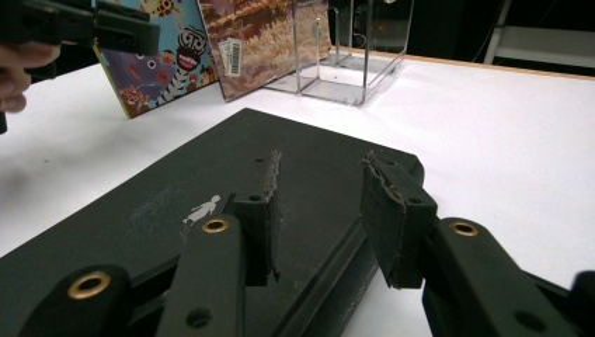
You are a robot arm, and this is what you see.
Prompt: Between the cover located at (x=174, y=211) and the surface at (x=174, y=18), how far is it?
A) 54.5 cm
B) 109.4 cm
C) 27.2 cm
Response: C

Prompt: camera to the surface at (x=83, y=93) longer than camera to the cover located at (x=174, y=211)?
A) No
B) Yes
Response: B

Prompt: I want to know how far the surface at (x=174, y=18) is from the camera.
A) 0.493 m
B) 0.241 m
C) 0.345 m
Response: C

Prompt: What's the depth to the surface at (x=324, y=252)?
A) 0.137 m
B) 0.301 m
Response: A

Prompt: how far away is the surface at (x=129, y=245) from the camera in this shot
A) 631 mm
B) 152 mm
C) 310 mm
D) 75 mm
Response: B

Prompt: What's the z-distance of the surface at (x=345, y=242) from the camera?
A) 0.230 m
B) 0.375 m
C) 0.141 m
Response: C

